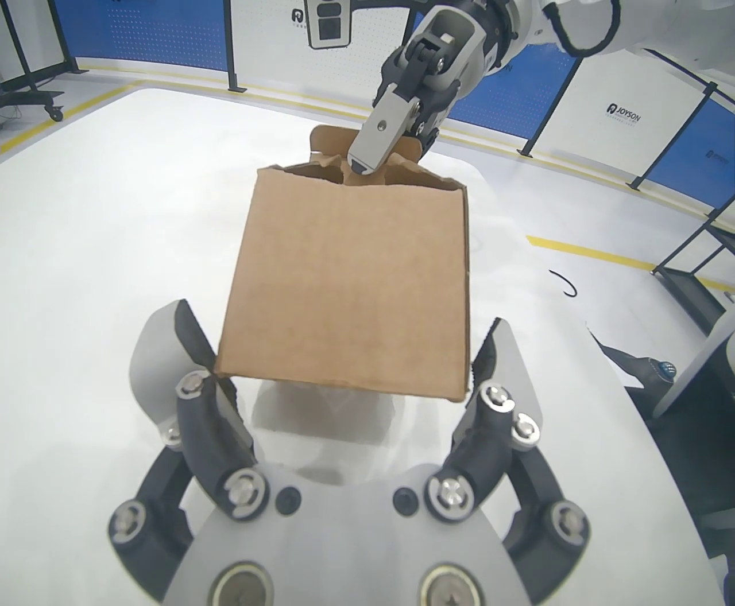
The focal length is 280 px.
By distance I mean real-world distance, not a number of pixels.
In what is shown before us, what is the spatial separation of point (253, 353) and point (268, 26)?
3.110m

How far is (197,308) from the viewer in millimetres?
181

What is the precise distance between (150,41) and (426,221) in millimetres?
3508

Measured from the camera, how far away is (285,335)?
0.090 m

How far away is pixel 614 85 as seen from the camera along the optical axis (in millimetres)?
2291

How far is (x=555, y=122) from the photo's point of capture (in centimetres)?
259.9

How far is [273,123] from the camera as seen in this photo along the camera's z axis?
422 mm

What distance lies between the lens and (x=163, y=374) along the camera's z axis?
8.0 centimetres

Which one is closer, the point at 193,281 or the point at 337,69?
the point at 193,281

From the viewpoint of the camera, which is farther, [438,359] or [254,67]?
[254,67]

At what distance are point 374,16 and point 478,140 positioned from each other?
145.8cm

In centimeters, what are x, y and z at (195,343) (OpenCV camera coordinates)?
(-5.2, 1.2, 9.1)

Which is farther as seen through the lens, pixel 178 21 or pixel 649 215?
pixel 649 215

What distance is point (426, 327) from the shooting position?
0.302 feet

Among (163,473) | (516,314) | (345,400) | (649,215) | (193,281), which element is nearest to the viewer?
(163,473)

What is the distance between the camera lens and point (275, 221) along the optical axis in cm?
10.0

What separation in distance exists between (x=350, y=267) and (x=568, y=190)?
3099mm

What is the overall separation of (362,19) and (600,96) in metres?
2.332

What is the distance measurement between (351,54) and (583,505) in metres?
3.096

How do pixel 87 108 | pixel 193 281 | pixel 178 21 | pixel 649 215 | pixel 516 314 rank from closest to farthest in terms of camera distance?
pixel 193 281
pixel 516 314
pixel 87 108
pixel 178 21
pixel 649 215

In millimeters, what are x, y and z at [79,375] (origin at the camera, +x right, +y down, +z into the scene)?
(-145, 36, 137)

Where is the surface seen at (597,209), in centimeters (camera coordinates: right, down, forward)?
(203.0, -81.2, 214.7)

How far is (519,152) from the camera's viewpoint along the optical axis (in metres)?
2.792
